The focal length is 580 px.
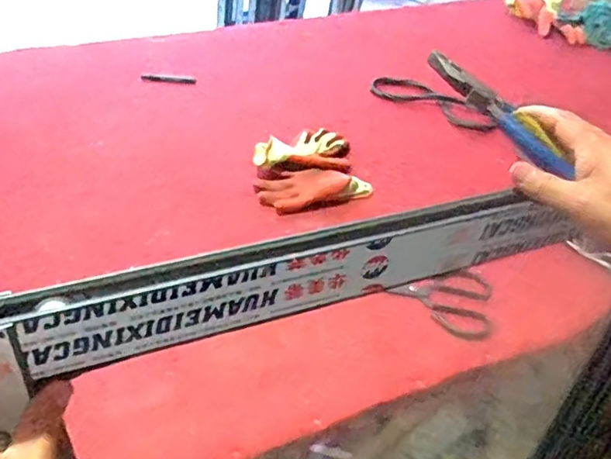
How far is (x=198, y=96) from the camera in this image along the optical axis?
1500mm

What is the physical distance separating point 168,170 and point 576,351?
1.11 m

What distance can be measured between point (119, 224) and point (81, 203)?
9.0cm

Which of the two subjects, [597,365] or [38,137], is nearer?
[38,137]

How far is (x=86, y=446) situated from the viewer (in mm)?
785

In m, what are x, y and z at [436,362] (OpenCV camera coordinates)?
(0.205, 0.207, 0.897)

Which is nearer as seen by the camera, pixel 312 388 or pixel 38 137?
pixel 312 388

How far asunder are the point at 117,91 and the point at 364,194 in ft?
2.30

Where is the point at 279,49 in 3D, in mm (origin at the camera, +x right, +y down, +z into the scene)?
(-78, -541, 1729)

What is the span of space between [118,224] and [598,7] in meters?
1.84

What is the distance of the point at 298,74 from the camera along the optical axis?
64.81 inches

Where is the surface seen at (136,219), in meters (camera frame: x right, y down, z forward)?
(-0.331, -0.019, 1.130)

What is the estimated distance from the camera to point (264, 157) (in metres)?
1.18

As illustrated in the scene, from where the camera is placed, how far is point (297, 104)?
1517mm

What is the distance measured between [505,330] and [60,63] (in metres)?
1.21

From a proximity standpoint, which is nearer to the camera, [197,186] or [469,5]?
[197,186]

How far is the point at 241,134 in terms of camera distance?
1.34 meters

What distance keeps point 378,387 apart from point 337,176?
1.536 feet

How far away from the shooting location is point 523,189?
489 mm

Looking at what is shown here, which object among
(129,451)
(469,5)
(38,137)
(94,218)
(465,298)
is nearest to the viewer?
(129,451)

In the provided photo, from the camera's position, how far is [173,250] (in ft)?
3.70

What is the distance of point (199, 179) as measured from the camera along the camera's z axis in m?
1.21

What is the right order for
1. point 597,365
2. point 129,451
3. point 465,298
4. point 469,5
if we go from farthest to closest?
point 469,5 > point 597,365 > point 465,298 > point 129,451
